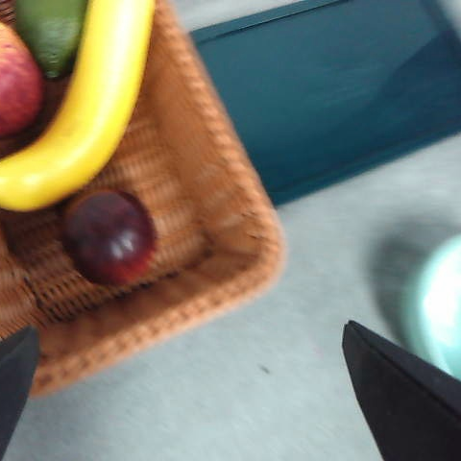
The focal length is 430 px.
**Question:** If you numbered the dark maroon plum and the banana from right to left, which would get number 1: the dark maroon plum or the banana?
**Answer:** The dark maroon plum

**Question:** If the robot shifts sideways to the camera's right, does it go away from or toward the basket seen at [7, 276]?
**Answer:** Away from

**Question:** From the camera's angle, does the dark maroon plum head right if it's pushed at the banana?
**Answer:** No

